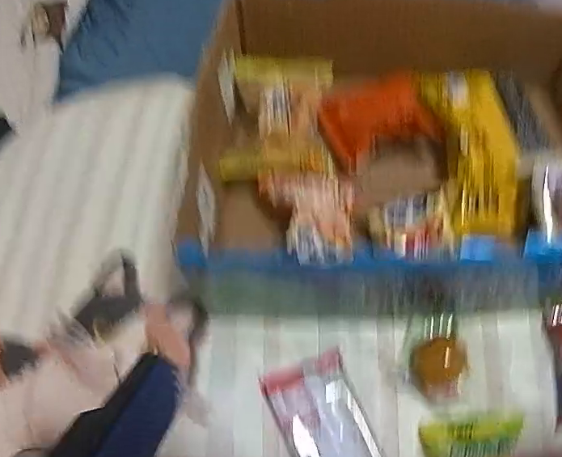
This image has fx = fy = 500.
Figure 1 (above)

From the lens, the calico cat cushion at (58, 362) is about 12.9 inches away.
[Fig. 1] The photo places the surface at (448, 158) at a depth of 15.4 inches.
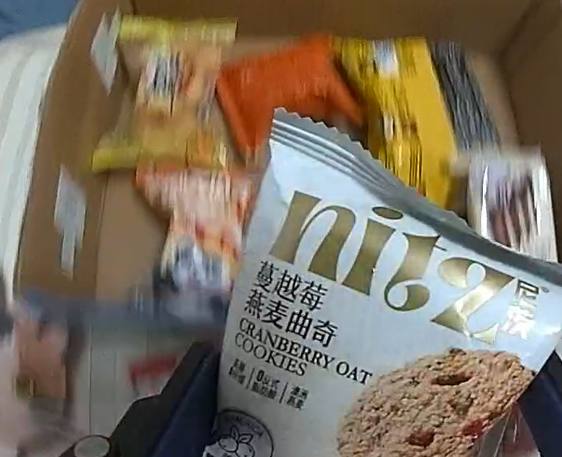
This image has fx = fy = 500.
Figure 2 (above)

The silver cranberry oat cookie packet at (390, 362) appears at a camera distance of 3.6 inches.
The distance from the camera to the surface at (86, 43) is 10.9 inches.
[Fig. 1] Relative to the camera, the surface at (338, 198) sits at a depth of 14.5 inches.
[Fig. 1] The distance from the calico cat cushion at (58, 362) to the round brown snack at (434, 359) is 10.6 inches.
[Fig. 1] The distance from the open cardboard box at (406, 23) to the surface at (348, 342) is 10.8 inches.
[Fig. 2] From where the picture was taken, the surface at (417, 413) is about 3.5 inches away.
